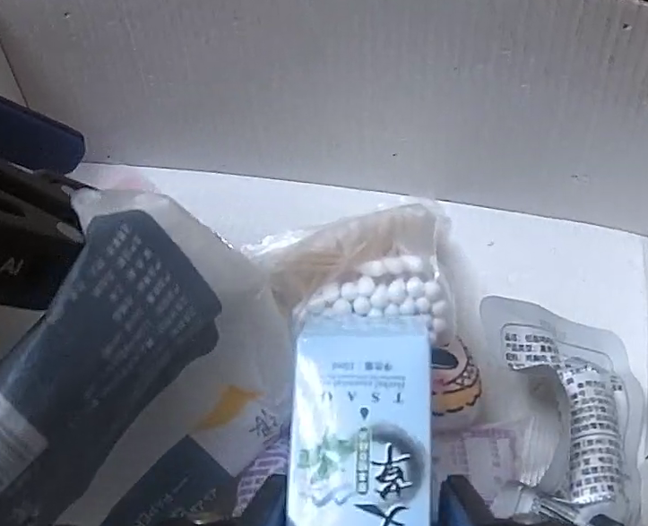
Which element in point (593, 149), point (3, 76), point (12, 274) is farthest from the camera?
point (3, 76)

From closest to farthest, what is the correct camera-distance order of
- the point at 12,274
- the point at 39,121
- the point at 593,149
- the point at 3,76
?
the point at 12,274
the point at 39,121
the point at 593,149
the point at 3,76

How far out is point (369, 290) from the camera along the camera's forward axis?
186 mm

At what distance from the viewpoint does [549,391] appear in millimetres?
193

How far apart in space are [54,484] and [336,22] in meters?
0.167

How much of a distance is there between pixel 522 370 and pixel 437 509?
0.080 meters

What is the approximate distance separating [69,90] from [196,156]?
0.209 feet

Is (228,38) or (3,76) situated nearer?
(228,38)

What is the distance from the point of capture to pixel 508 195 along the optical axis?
10.30 inches

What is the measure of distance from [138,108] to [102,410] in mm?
169

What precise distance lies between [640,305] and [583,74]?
3.68 inches

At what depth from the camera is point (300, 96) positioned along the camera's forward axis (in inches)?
9.72

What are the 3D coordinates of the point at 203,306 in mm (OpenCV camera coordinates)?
(-27, 10, 149)

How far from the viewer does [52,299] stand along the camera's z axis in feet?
0.451

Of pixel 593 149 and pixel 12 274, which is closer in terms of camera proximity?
pixel 12 274

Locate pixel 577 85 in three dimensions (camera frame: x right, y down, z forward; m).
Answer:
(0.085, -0.062, 0.211)

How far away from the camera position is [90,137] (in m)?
0.287

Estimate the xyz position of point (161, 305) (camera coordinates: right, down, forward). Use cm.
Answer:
(-3.5, 0.9, 14.1)

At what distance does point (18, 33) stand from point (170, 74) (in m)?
0.070

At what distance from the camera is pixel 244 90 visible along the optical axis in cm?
25.0

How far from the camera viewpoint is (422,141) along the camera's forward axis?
25.1 cm

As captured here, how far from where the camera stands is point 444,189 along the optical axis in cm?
26.8

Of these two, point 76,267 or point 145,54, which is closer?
point 76,267
